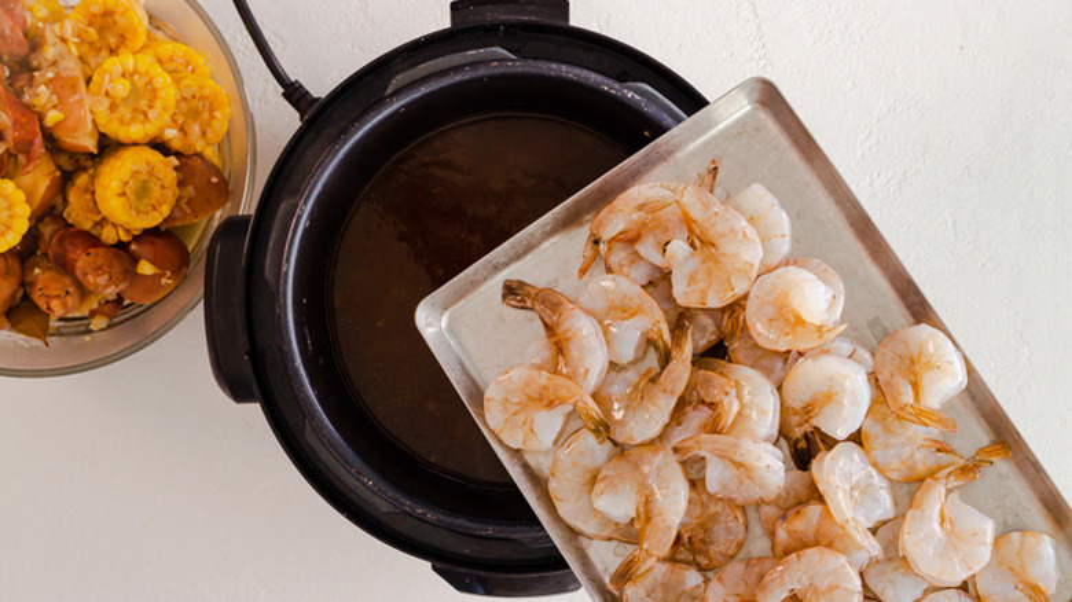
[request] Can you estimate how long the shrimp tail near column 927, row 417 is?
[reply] close to 0.032 metres
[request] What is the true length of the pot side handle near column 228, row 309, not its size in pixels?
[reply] Around 0.099 metres long.
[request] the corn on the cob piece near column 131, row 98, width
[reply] About 0.047 metres, judging by the image.
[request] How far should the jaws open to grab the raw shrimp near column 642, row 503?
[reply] Maybe 0.045 metres.
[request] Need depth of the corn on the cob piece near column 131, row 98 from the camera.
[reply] Maybe 0.633 metres.
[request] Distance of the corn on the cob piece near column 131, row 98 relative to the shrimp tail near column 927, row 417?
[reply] Estimated: 0.439 metres.
